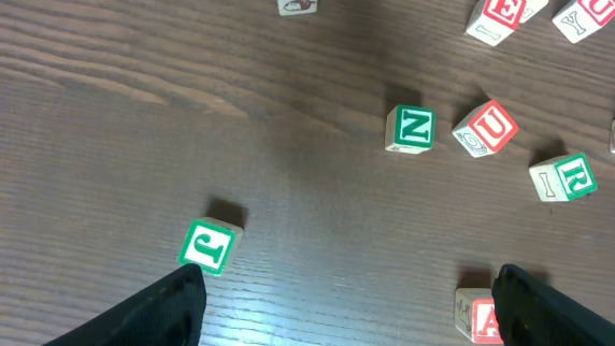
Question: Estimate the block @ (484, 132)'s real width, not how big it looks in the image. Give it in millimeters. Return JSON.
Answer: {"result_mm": 40}

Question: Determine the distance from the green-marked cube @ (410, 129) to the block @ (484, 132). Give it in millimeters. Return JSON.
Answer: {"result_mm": 56}

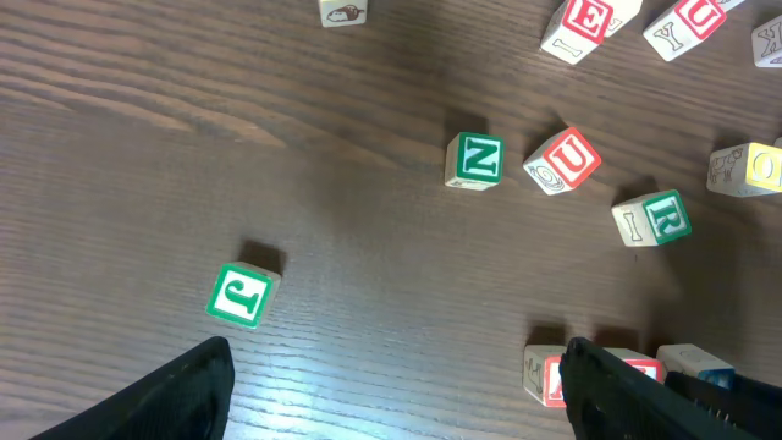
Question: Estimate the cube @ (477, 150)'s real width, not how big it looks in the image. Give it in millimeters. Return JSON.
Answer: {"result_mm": 36}

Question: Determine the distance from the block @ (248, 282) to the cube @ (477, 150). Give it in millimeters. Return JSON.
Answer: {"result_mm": 155}

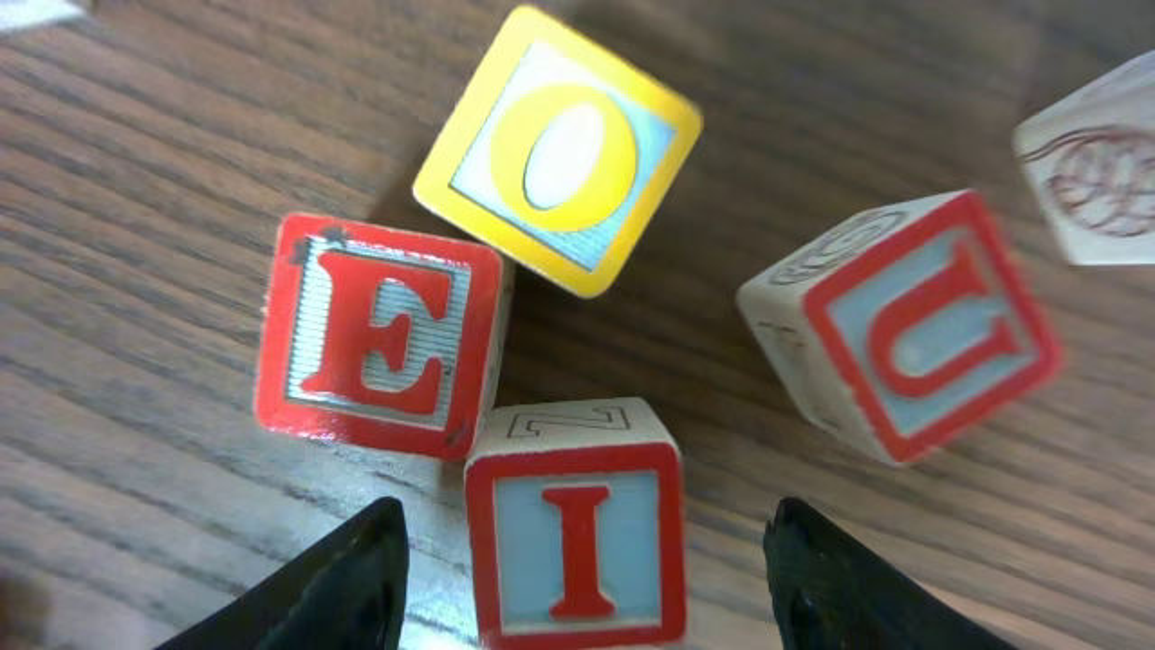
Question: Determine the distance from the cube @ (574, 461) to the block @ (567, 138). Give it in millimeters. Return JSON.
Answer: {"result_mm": 44}

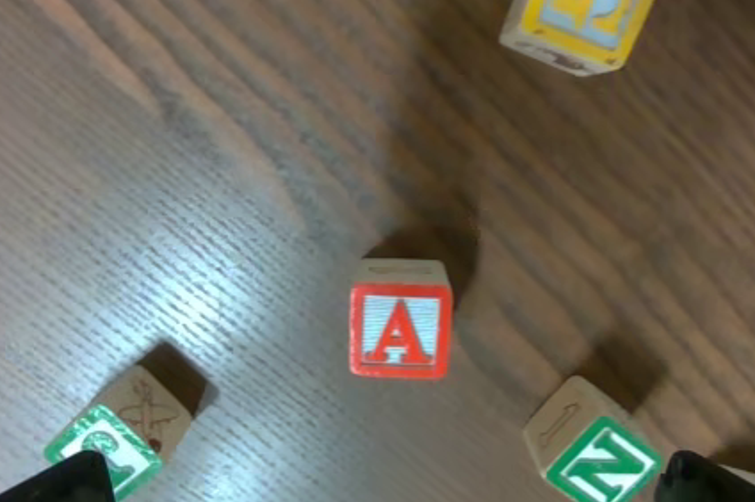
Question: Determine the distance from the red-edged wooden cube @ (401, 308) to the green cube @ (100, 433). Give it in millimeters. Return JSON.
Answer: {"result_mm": 106}

